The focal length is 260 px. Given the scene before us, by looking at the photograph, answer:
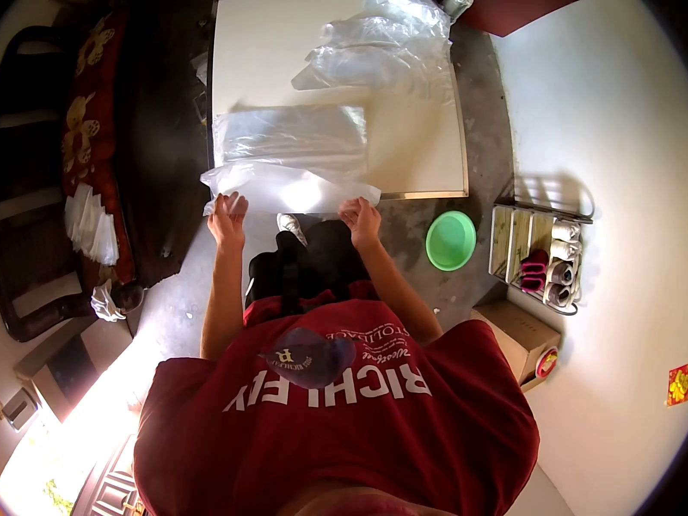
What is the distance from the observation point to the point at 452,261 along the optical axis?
4.498ft

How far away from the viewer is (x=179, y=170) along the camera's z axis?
114.7cm

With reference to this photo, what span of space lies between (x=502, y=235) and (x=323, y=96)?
1365 mm

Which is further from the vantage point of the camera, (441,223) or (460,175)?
(441,223)

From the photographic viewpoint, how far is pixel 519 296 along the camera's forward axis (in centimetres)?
131.6

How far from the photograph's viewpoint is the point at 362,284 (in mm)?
515

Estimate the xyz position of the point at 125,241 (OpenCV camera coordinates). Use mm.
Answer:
(-916, -65, 825)

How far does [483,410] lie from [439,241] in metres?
1.23

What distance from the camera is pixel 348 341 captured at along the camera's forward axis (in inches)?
13.25

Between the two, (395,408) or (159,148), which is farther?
(159,148)

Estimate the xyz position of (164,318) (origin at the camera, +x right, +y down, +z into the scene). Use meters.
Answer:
(-1.034, 0.358, 1.239)

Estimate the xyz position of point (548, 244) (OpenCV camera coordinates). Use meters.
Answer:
(1.154, -0.067, 1.154)

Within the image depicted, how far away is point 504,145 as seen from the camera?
4.327 feet

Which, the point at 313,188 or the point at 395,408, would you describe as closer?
the point at 395,408

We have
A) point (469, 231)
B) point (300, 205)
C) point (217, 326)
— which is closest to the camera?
point (217, 326)

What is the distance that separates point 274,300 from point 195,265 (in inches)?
41.13

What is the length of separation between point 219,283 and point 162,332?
4.058 ft

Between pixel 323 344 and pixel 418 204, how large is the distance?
1.18 m

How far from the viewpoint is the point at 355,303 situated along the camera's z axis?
418mm

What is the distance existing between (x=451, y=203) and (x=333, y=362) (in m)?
1.37

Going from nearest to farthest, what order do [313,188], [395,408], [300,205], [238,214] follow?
1. [395,408]
2. [238,214]
3. [313,188]
4. [300,205]

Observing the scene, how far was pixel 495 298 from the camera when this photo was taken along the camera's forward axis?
1.52 meters

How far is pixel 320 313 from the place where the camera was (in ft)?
1.31
